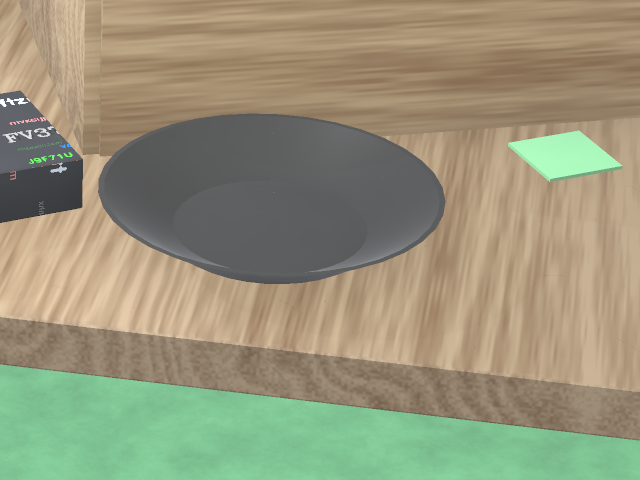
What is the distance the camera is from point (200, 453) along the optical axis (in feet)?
9.188

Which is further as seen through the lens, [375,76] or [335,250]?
[375,76]

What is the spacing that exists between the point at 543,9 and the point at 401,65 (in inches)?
3.34

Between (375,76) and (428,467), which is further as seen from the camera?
(428,467)

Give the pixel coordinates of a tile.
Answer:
(564, 156)

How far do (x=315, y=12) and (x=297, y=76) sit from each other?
0.125ft

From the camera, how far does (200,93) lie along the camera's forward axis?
1.369 m

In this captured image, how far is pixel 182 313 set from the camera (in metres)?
1.230

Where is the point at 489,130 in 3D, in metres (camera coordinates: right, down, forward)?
(0.095, -0.061, 1.427)

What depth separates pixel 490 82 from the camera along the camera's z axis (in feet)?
4.641

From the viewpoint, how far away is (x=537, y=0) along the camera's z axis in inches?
55.02

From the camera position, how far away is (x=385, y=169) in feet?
4.393

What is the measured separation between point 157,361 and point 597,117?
34.9 cm

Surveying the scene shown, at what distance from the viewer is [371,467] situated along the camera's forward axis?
2.796 meters

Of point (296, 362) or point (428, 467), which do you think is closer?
point (296, 362)

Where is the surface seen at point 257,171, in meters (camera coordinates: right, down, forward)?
(-0.033, -0.036, 1.352)

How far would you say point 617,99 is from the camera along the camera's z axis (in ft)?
4.733

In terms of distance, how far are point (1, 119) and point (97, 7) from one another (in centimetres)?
7.8
